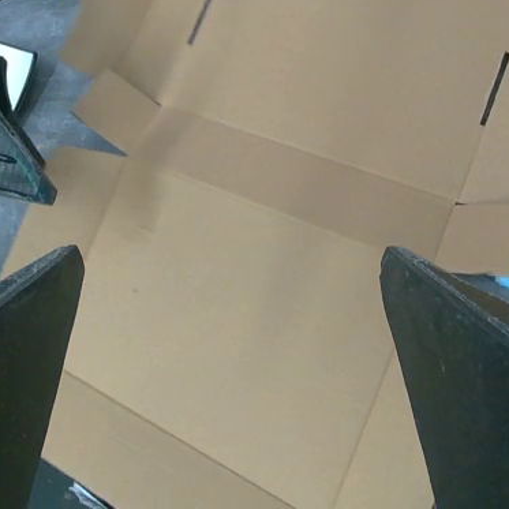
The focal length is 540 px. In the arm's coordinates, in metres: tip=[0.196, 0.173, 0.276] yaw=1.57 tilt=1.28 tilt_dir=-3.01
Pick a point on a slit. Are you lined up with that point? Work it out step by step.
Slit: pixel (506, 55)
Going straight down, the gripper lands at: (381, 341)
Gap right in the picture ≈ 0.118 m
Gap up in the picture ≈ 0.205 m
Picture right, in the arm's axes = (cos(yaw), sin(yaw)) = (cos(1.57), sin(1.57)) = (0.001, 1.000)
Picture up, in the arm's axes = (-sin(yaw), cos(yaw)) = (-1.000, 0.001)
Move = gap right · picture right + gap up · picture up = 0.118 · (0.001, 1.000) + 0.205 · (-1.000, 0.001) = (-0.205, 0.118) m
Target = tip + move = (0.196, 0.173) + (-0.205, 0.118) = (-0.009, 0.291) m
Distance to move = √((-0.205)² + 0.118²) = 0.237 m
Lined up (within 0.02 m)? 0.237 ≥ 0.02, so no
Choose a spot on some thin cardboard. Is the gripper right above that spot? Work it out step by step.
Thin cardboard: pixel (358, 71)
Going straight down, the gripper lands at: (381, 341)
Gap right in the picture ≈ 0.005 m, ignoring height (the point only appears left of the landing spot because of the viewpoint)
Gap up in the picture ≈ 0.219 m
Picture right, in the arm's axes = (cos(yaw), sin(yaw)) = (cos(1.57), sin(1.57)) = (0.001, 1.000)
Picture up, in the arm's axes = (-sin(yaw), cos(yaw)) = (-1.000, 0.001)
Move = gap right · picture right + gap up · picture up = 0.005 · (0.001, 1.000) + 0.219 · (-1.000, 0.001) = (-0.219, 0.005) m
Target = tip + move = (0.196, 0.173) + (-0.219, 0.005) = (-0.023, 0.178) m
Distance to move = √((-0.219)² + 0.005²) = 0.219 m
Lined up (within 0.02 m)? 0.219 ≥ 0.02, so no
